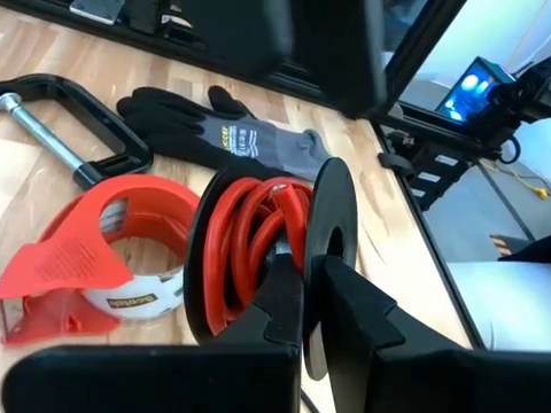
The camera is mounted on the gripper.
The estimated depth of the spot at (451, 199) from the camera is 216.2 centimetres.
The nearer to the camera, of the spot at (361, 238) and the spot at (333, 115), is the spot at (361, 238).
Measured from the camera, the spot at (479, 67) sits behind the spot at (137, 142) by 212.6 centimetres.
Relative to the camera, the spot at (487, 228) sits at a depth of 207.3 centimetres.
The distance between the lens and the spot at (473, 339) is 36.3 centimetres.
